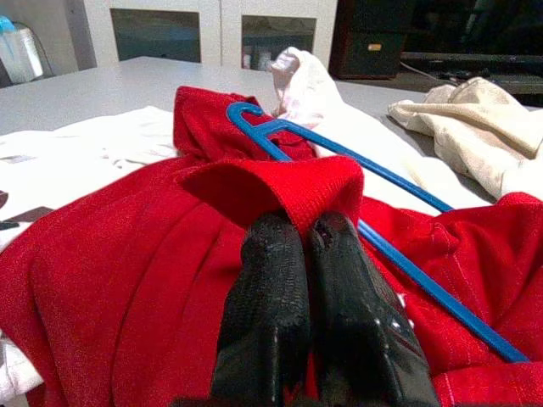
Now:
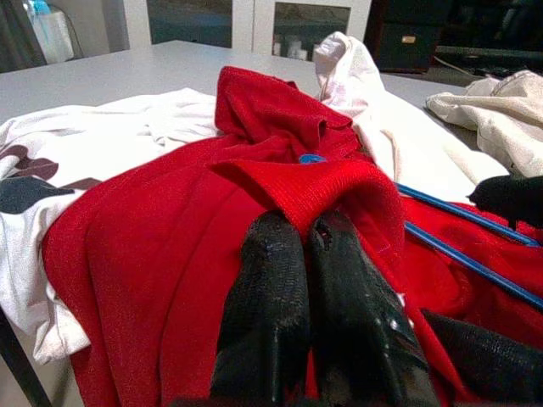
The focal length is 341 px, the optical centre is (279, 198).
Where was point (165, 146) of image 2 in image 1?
[122, 168]
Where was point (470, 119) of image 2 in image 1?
[427, 127]
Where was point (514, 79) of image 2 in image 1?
[468, 86]
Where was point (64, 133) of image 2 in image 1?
[16, 160]
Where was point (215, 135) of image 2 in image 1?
[174, 155]
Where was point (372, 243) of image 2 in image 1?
hidden
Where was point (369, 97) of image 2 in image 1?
[325, 109]
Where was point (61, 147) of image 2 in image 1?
[12, 175]
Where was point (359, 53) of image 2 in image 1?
[314, 67]
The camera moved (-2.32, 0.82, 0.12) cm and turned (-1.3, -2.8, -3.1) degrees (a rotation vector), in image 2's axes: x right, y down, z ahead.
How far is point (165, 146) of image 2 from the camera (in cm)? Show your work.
Match in image 1: (122, 168)
Lens distortion: small
Without the rotation = (122, 168) rotated by (1.3, 2.8, 3.1) degrees = (143, 153)
Parallax in x = 143 - 165 = -22 px
Pixels from centre = 143 - 279 = -136 px
Depth = (focal length · move right - pixels from centre · move ahead) / parallax = (341 · (-2.32) - (-136) · 0.12) / (-22) = (-791.12 - (-16.32)) / (-22) = -774.8 / (-22) = 35.2 cm
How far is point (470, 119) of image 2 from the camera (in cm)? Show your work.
Match in image 1: (427, 127)
Lens distortion: small
Without the rotation = (427, 127) rotated by (1.3, 2.8, 3.1) degrees = (452, 126)
Parallax in x = 452 - 470 = -18 px
Pixels from centre = 452 - 279 = 173 px
Depth = (focal length · move right - pixels from centre · move ahead) / parallax = (341 · (-2.32) - 173 · 0.12) / (-18) = (-791.12 - 20.76) / (-18) = -811.88 / (-18) = 45.1 cm
